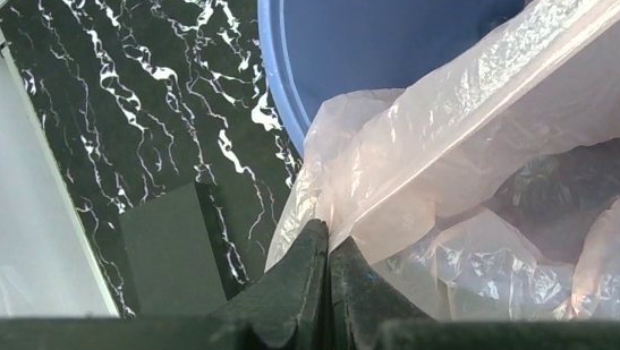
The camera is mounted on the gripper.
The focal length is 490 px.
<question>Checking: how far is the surface at (397, 22) from the surface at (218, 39)?</question>
<answer>Around 273 mm</answer>
<question>How far is the surface at (17, 238) from me, looking through this camera?</question>
<answer>Around 553 mm</answer>
<question>Is the surface at (397, 22) further away from the camera than the surface at (218, 39)? Return a boolean.</question>
<answer>False</answer>
<question>How far is the surface at (17, 238) located from the surface at (177, 25)?</question>
<answer>Around 295 mm</answer>
<question>I want to know how far the surface at (177, 25) is from the camera.</question>
<answer>Around 559 mm</answer>
<question>the surface at (94, 163) vs the surface at (261, 195), which is further away</question>
<answer>The surface at (94, 163)</answer>
<question>Straight-line distance, the surface at (416, 315) to the surface at (261, 195)?</question>
<answer>Around 426 mm</answer>
